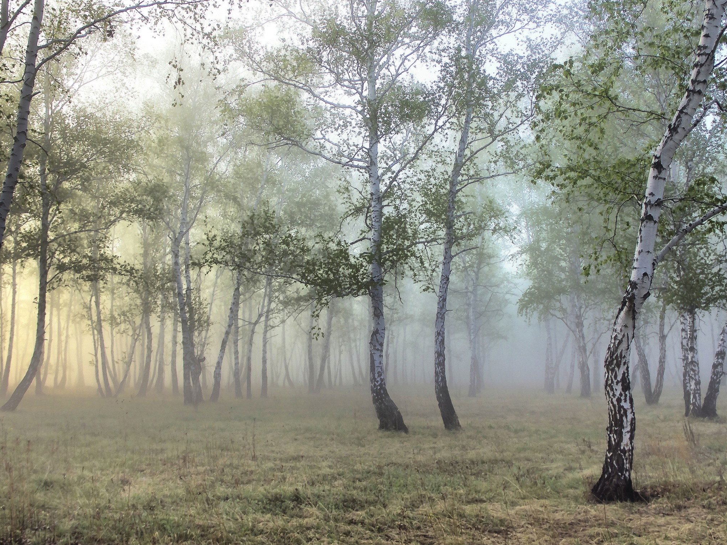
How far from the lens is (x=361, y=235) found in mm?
15051

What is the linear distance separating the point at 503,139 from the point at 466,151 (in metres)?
12.4

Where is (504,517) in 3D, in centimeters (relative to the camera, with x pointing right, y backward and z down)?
(176, -575, 306)

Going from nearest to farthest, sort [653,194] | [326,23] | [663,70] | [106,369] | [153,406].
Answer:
[653,194] → [326,23] → [663,70] → [153,406] → [106,369]

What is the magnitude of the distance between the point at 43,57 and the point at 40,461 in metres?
16.6

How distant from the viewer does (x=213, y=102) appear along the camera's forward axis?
24184 mm

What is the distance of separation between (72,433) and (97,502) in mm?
8150

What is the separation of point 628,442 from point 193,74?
1025 inches

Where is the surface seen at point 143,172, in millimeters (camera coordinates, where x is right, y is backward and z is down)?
(-8960, -19317, -4082)

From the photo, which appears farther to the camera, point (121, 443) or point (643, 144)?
point (643, 144)

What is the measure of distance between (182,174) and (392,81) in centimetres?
1295

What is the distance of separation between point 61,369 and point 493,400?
43110 millimetres

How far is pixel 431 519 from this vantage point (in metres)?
5.66

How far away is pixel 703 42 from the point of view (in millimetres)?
6339

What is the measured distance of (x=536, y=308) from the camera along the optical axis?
27.2 m

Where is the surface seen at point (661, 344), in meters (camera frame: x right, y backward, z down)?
(12.67, -19.40, 3.06)

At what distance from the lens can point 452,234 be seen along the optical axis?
14.7 metres

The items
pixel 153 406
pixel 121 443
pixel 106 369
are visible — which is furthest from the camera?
pixel 106 369

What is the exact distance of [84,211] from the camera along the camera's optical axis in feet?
62.8

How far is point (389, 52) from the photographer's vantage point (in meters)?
14.7

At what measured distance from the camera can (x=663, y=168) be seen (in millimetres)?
6512

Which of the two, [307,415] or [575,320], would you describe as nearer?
[307,415]

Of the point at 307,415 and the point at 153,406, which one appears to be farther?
the point at 153,406
